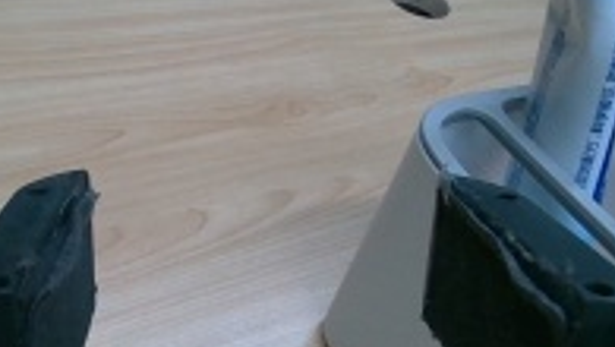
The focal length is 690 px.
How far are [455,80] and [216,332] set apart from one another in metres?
0.27

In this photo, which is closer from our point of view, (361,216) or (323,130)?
(361,216)

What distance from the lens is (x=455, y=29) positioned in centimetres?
52.1

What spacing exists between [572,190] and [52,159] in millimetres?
222

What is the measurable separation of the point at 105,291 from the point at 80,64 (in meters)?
0.15

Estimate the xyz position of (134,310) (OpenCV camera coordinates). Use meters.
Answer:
(-0.071, 0.056, 0.271)

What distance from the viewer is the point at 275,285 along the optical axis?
0.997ft

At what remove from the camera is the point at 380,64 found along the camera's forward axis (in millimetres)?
459

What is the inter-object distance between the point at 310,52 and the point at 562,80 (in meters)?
0.24

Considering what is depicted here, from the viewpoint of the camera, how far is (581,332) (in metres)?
0.07

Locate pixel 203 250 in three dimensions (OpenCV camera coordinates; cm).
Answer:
(-4.7, 3.5, 30.4)

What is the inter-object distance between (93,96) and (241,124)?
0.268 feet

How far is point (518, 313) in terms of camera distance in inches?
3.20

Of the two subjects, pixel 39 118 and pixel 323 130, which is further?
pixel 323 130

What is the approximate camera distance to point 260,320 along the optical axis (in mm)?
288

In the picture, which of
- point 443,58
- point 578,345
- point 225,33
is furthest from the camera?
point 443,58

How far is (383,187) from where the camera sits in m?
0.37

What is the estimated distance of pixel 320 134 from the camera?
0.39 metres

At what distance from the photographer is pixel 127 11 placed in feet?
1.38

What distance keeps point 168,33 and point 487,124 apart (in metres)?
0.24

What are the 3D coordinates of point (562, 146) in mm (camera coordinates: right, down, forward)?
(77, -8, 225)

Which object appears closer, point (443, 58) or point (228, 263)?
point (228, 263)

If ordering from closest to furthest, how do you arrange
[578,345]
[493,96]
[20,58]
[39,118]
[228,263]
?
[578,345] < [493,96] < [228,263] < [39,118] < [20,58]
